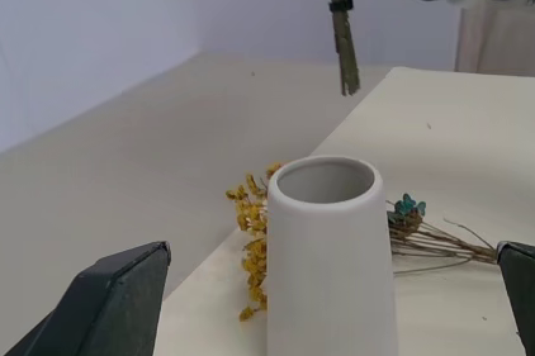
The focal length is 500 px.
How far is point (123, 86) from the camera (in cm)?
79.2
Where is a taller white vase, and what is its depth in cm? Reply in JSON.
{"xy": [330, 274], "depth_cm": 23.5}
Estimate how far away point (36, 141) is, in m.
0.680
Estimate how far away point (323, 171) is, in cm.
26.0
